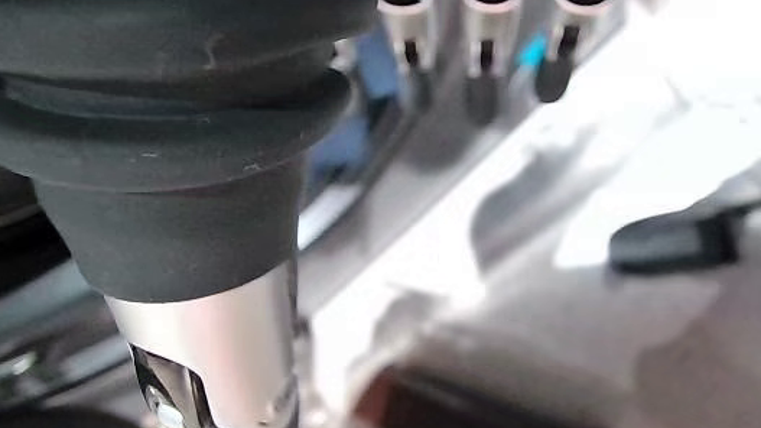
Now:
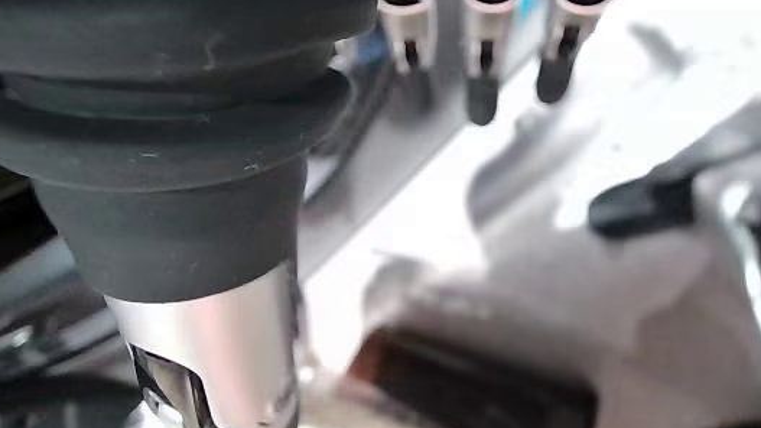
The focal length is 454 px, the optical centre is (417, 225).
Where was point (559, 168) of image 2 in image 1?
[581, 204]
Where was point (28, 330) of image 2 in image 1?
[30, 357]
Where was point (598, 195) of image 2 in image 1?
[620, 236]
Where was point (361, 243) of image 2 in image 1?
[373, 276]
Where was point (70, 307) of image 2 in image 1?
[76, 334]
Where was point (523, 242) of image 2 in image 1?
[541, 281]
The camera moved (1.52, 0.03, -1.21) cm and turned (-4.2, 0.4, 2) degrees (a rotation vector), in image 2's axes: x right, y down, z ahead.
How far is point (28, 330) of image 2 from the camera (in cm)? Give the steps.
In image 1: (30, 357)
Lens distortion: small
With the camera's turn undone = (30, 357) rotated by (4.2, -0.4, -2) degrees = (36, 335)
Shift in x = 36 − 28 = 8 px, too small to triangulate
Estimated depth ≈ 28.8 cm
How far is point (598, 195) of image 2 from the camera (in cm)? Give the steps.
In image 1: (620, 236)
Lens distortion: small
With the camera's turn undone = (620, 236) rotated by (4.2, -0.4, -2) degrees = (616, 196)
Shift in x = 616 − 598 = 18 px
Pixels from centre = 616 − 417 = 199 px
Depth = (focal length × move right − pixels from centre × move ahead) / shift = (454 × 1.52 − 199 × (-1.21)) / 18 = (690.08 − (-240.79)) / 18 = 930.87 / 18 = 51.7 cm
